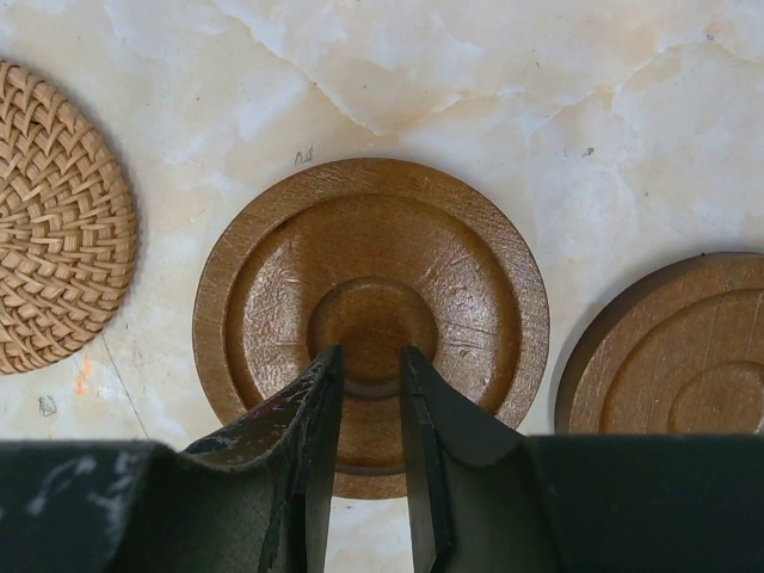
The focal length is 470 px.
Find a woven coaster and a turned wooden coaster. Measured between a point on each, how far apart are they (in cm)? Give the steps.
Woven coaster: at (67, 217), depth: about 13.9 cm
Turned wooden coaster: at (375, 257), depth: about 14.3 cm
Gap across the image: about 9.3 cm
Depth gap = 14.3 - 13.9 = 0.4 cm
Straight-line distance = sqrt(gap across the image^2 + depth gap^2) = sqrt(9.3^2 + 0.4^2) = 9.3 cm
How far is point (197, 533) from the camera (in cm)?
4.2
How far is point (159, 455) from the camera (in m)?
0.03
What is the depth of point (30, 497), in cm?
3.1
